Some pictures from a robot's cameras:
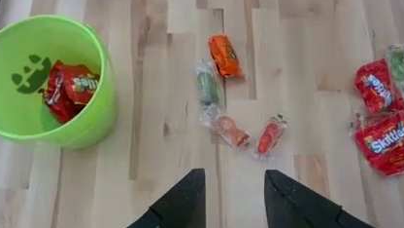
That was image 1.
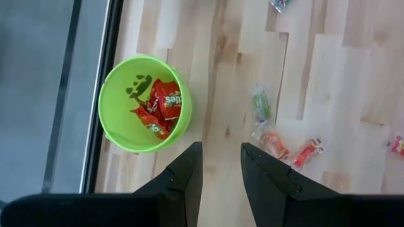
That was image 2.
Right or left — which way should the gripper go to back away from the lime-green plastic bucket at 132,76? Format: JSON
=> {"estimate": "right"}
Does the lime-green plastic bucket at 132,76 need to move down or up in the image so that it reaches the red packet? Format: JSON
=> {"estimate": "down"}
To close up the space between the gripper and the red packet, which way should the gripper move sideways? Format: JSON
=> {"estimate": "left"}
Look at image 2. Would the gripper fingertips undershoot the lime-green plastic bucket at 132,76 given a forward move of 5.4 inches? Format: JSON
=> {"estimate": true}
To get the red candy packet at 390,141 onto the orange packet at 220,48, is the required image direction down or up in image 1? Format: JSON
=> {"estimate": "up"}
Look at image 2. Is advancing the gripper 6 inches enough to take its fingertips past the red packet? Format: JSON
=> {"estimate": false}
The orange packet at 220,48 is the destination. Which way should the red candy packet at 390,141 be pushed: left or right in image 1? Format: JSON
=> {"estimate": "left"}
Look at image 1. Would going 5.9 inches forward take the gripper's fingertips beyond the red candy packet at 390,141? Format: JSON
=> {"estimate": false}
